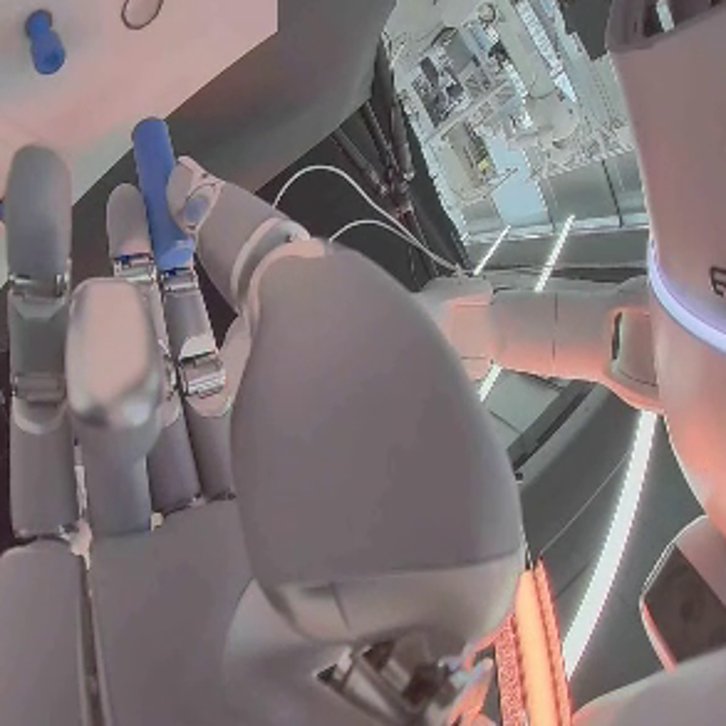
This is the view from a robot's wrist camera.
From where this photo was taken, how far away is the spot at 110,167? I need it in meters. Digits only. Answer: 0.18
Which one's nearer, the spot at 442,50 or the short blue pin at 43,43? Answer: short blue pin at 43,43
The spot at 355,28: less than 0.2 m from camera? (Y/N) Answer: N
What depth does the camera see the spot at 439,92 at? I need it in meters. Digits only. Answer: 2.98
